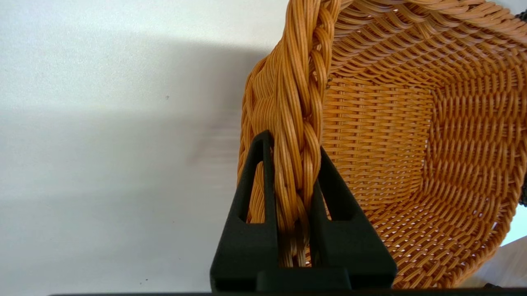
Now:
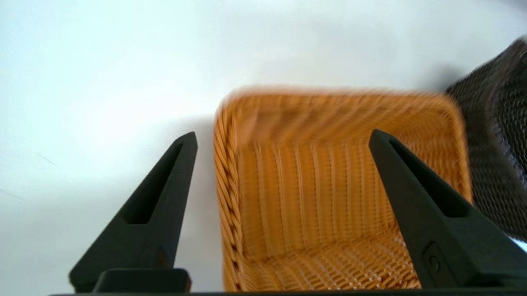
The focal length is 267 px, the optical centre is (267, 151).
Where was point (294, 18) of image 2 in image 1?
out of view
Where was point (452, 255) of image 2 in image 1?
on the gripper
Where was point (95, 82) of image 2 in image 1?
out of view
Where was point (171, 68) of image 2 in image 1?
out of view
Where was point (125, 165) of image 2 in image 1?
[80, 80]
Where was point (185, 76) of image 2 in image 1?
out of view
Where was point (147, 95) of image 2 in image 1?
out of view
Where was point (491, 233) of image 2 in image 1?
on the gripper
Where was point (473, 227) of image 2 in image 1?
on the gripper
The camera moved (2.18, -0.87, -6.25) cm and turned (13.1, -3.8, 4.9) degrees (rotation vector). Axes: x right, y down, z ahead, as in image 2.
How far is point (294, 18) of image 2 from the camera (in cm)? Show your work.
Match in image 1: out of view, so can't triangulate
Depth ~ 32.3 cm
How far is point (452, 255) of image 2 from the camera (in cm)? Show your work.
Match in image 1: it moves with the camera, so can't triangulate
Depth ~ 7.1 cm
